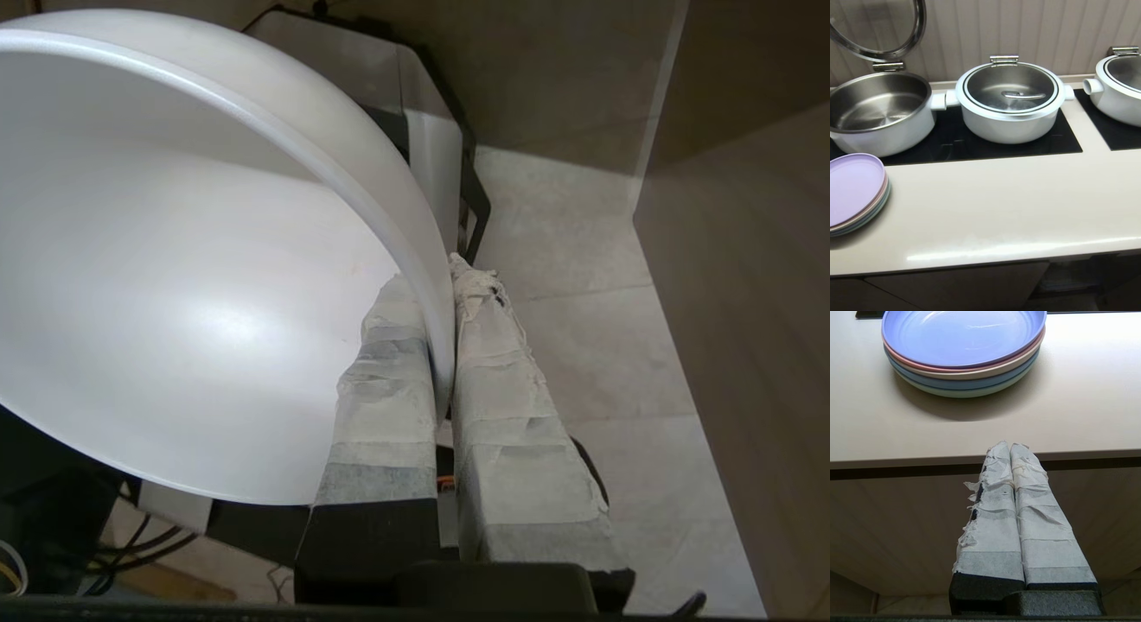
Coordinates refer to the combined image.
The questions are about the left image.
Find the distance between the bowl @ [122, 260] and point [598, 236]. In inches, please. 38.9 inches
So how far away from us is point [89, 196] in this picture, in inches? 6.4 inches
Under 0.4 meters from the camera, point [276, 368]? yep
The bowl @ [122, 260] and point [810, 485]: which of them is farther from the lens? point [810, 485]
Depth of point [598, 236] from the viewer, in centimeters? 105.3 centimeters
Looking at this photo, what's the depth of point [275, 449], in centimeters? 18.6 centimeters
